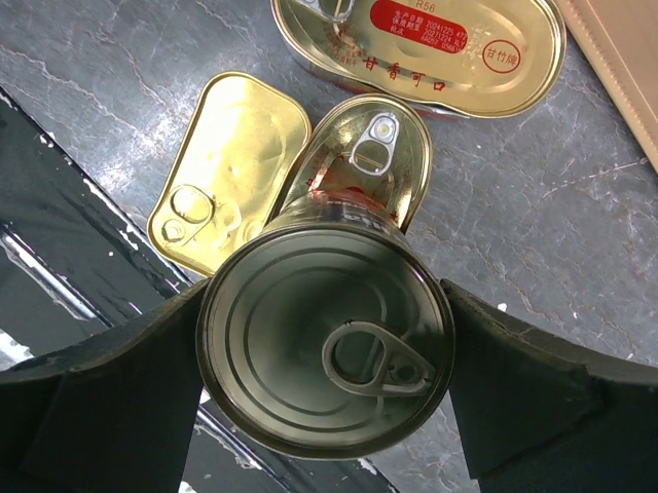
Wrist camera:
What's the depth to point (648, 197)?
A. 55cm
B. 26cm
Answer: B. 26cm
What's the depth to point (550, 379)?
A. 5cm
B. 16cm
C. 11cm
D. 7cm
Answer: D. 7cm
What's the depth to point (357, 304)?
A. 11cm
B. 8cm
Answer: A. 11cm
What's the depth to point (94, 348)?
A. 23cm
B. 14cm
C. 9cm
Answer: C. 9cm
